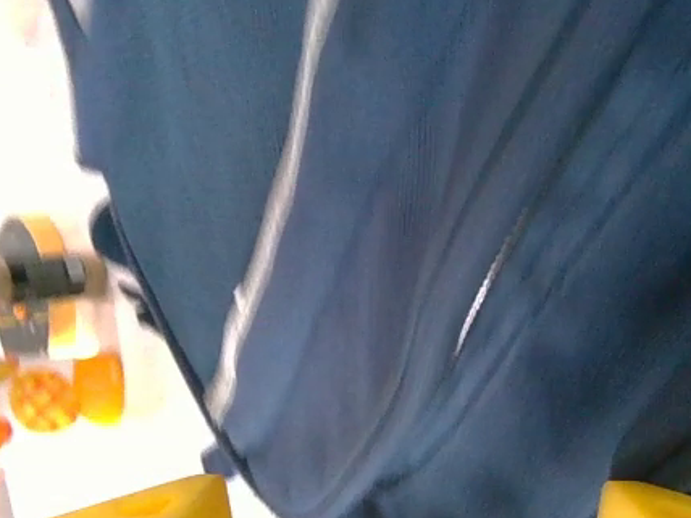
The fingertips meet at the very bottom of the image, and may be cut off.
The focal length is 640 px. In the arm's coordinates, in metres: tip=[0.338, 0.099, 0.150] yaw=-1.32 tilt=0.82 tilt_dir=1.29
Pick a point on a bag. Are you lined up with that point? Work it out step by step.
Bag: pixel (517, 181)
Where the gripper would land if lowered vertically: (491, 476)
Offset right in the picture ≈ 0.010 m
Offset up in the picture ≈ 0.048 m
Picture right, in the arm's axes = (cos(yaw), sin(yaw)) = (cos(-1.32), sin(-1.32)) = (0.248, -0.969)
Picture up, in the arm's axes = (-sin(yaw), cos(yaw)) = (0.969, 0.248)
Move = offset right × picture right + offset up × picture up = 0.010 × (0.248, -0.969) + 0.048 × (0.969, 0.248) = (0.049, 0.002) m
Goal = tip + move = (0.338, 0.099) + (0.049, 0.002) = (0.387, 0.101) m
Distance to move = √(0.049² + 0.002²) = 0.049 m
Lined up (within 0.02 m)? 0.049 ≥ 0.02, so no
